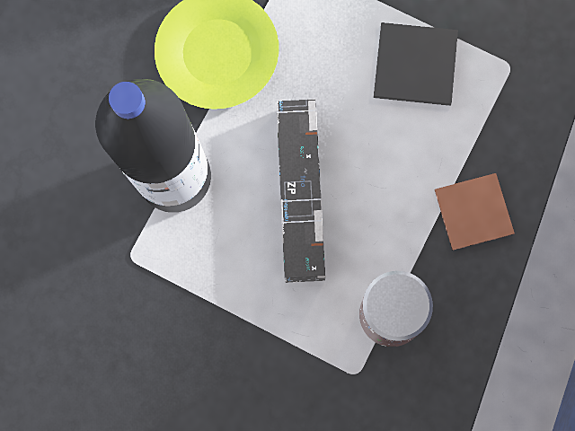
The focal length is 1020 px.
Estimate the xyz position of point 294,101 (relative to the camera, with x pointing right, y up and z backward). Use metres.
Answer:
(0.008, 0.133, -1.196)

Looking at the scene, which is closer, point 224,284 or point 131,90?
point 131,90

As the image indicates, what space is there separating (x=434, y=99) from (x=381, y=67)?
2.92 inches

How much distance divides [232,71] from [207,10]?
0.082m

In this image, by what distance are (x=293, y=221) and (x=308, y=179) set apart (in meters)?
0.052

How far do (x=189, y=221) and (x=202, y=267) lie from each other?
5.7cm

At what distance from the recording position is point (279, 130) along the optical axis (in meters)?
1.190

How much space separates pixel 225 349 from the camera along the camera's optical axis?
1.185m

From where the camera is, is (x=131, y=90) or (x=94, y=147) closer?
(x=131, y=90)

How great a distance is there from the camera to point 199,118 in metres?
1.238

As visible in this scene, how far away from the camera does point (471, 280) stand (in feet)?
3.907

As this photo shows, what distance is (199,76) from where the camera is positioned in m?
1.241

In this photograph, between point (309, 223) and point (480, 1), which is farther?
point (480, 1)

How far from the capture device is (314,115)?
46.93 inches

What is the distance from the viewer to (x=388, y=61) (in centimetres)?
123.3

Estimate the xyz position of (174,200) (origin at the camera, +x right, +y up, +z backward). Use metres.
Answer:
(-0.127, 0.017, -1.152)

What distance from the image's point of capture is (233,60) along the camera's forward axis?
124.4cm
